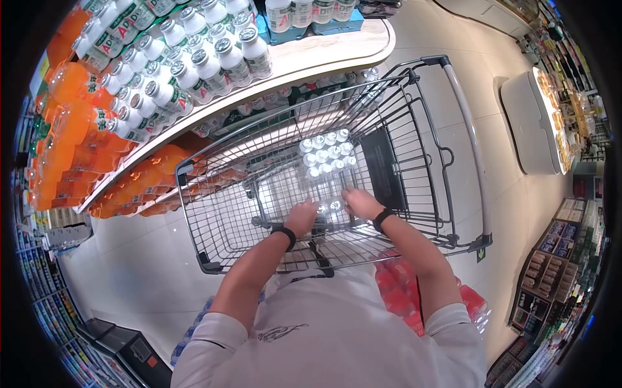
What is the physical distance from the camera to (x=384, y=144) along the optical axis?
58.0cm

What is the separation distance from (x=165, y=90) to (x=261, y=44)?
8.32 inches

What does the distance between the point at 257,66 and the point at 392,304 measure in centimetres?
103.3

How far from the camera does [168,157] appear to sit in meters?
0.529

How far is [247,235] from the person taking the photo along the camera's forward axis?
0.793 metres

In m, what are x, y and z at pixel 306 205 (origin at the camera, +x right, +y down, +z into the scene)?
(-0.024, 0.034, 0.557)

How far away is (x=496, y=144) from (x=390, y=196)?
1500 mm

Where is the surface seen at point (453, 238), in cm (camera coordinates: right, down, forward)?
(35.4, 11.6, 41.1)

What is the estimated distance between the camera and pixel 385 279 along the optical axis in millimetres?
1036

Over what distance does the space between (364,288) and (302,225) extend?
9.14 inches

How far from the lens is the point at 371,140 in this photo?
63.4 centimetres

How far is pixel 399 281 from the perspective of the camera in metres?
1.008

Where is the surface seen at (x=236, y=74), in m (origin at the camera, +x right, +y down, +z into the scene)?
(-0.157, -0.238, 0.325)

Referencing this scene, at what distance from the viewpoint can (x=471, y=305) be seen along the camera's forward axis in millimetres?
533

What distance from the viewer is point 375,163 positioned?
64.9cm

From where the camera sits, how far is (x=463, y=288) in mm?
634

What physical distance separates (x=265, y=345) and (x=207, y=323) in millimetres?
92
